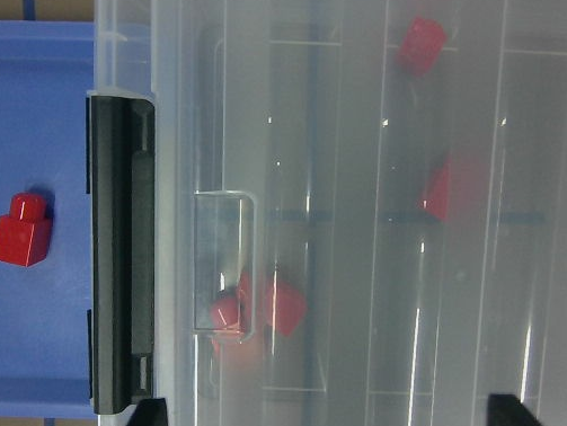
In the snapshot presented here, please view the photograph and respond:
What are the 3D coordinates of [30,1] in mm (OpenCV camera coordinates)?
(-209, -175, 434)

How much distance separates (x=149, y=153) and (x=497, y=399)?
0.214m

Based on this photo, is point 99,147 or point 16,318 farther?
point 16,318

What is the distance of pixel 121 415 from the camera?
300 millimetres

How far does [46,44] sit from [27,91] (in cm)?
4.8

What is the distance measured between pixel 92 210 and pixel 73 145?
0.632 ft

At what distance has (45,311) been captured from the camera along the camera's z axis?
0.468 m

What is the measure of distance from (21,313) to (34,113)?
0.585 ft

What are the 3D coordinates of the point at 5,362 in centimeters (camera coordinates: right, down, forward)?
(-25.4, 13.6, 47.4)

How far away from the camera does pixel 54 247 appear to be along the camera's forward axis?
1.510 ft

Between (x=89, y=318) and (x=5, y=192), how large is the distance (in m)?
0.218

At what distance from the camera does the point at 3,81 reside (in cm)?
44.1

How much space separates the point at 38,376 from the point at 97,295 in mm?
248

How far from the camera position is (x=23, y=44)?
16.56 inches

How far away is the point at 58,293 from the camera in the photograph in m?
0.465

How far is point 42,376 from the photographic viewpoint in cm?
47.6

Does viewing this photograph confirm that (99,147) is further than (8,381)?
No

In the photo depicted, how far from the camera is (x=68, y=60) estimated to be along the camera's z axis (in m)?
0.436

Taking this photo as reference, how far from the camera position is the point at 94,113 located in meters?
0.275

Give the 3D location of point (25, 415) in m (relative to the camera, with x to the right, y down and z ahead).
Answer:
(-0.231, 0.181, 0.464)
